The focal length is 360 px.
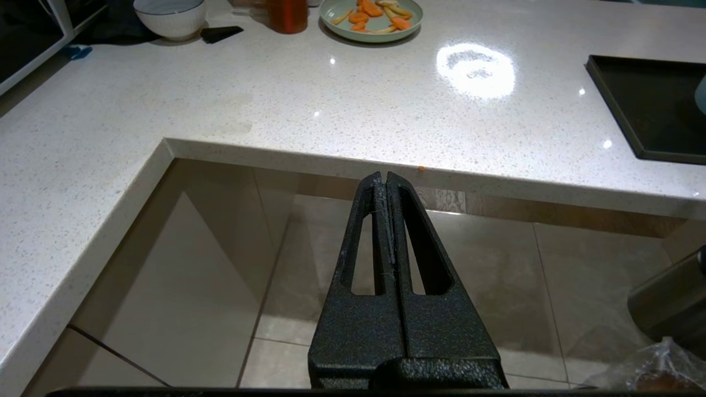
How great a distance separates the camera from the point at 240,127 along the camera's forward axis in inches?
19.35

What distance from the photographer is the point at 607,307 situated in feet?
4.127

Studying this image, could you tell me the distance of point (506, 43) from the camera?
672 mm

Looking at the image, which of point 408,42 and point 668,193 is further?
point 408,42

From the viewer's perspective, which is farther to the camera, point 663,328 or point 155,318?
point 663,328

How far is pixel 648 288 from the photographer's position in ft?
3.935

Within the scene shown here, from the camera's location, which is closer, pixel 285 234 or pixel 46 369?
pixel 46 369

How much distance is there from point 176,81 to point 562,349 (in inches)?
51.46

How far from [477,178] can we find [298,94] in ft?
0.952

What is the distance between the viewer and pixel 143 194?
1.436 feet

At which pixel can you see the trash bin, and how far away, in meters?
(673, 305), 1.096 meters

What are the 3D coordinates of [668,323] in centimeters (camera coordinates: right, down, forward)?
(98.7, 37.3, 111.9)

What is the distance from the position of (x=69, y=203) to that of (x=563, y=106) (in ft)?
2.187

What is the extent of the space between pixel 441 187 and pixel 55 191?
45.7cm

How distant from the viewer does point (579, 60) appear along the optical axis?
0.637 metres

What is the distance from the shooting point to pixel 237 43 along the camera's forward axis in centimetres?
64.0

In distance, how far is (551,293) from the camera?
1.288 meters

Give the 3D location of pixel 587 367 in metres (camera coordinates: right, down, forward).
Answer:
(0.742, 0.516, 1.129)
